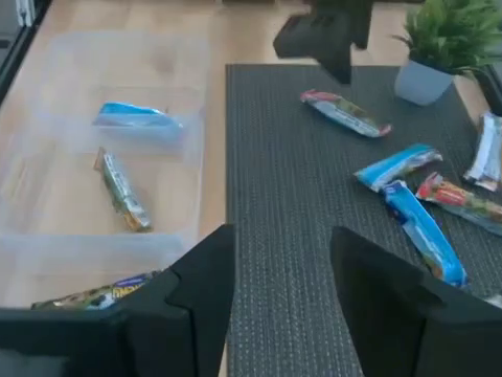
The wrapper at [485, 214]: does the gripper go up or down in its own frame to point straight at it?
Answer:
Down.
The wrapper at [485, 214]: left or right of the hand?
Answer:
Right.
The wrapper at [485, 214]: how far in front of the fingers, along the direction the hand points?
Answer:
Around 260mm.
